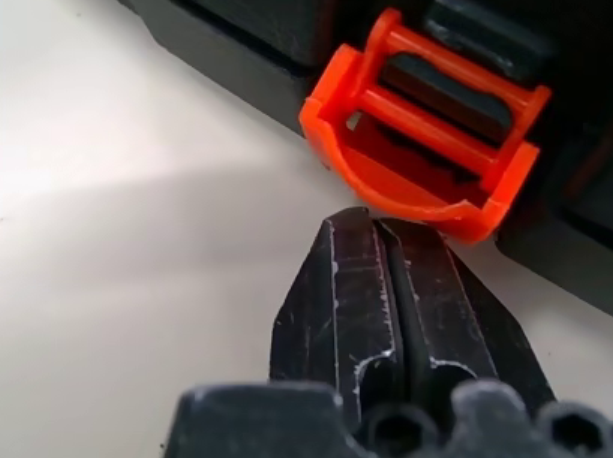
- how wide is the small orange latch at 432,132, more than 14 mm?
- yes
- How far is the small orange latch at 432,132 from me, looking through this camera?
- 2.9 in
